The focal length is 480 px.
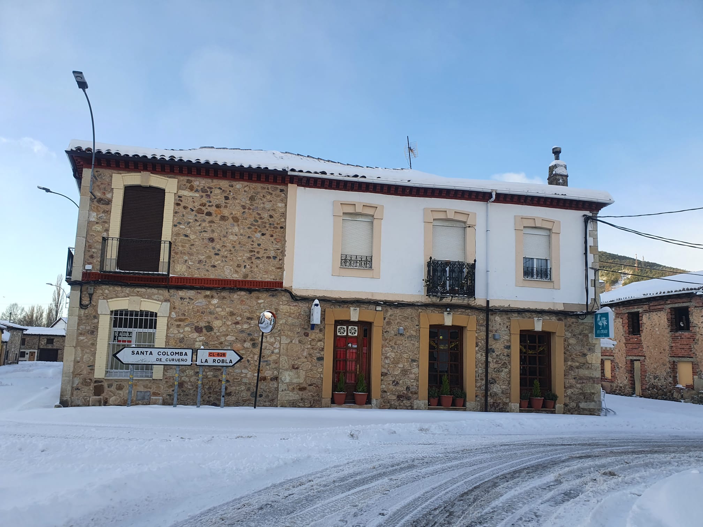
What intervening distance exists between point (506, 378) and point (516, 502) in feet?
26.4

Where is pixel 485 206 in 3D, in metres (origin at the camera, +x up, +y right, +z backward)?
(1.64, 3.84, -13.85)

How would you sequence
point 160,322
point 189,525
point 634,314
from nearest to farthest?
point 189,525
point 160,322
point 634,314

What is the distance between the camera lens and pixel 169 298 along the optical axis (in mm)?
12055

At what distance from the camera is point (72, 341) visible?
11.5 m

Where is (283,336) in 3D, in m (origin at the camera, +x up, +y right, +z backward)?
(-1.85, -1.72, -12.29)

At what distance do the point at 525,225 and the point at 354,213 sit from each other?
5013 millimetres

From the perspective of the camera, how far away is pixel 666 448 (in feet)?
30.0

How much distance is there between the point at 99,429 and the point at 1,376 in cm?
1681

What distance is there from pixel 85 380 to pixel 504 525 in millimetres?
10326

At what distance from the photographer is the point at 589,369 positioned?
13.8 metres

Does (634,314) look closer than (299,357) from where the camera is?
No

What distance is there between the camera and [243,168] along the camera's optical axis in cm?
1239

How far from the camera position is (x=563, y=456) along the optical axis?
8.16 meters

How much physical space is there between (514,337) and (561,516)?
28.3ft

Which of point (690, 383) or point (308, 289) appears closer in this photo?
point (308, 289)

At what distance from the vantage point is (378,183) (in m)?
13.2

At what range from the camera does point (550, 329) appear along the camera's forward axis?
13594 millimetres

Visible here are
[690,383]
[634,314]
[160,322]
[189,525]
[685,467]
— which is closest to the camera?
[189,525]

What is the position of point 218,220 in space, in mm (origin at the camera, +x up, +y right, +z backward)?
(1104, -3447, -12508)

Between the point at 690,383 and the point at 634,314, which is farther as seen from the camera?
the point at 634,314

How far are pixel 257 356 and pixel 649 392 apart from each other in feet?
59.3

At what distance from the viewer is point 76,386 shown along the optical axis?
37.7ft
